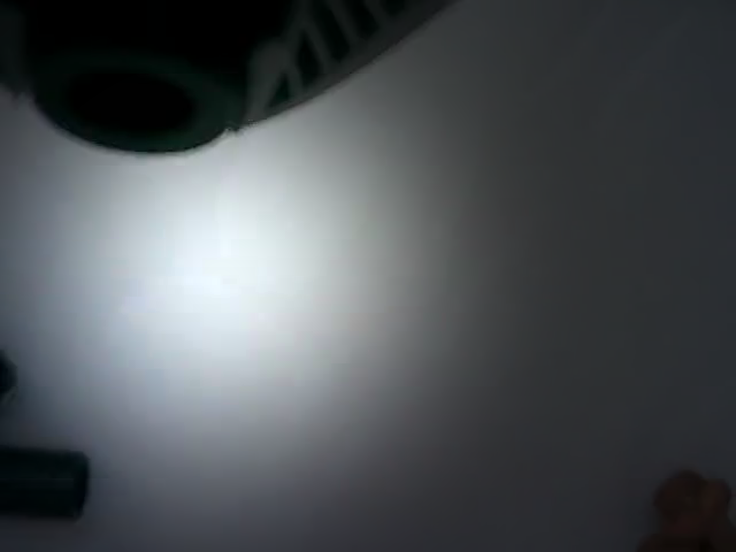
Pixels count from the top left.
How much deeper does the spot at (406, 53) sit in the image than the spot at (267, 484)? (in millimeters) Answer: 43
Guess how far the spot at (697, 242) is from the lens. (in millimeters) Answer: 336
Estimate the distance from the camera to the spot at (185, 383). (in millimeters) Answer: 287
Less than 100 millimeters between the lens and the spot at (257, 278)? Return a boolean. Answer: false
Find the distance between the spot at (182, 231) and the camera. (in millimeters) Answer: 298
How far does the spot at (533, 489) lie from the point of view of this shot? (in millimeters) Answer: 302
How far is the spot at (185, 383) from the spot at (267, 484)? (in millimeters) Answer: 71
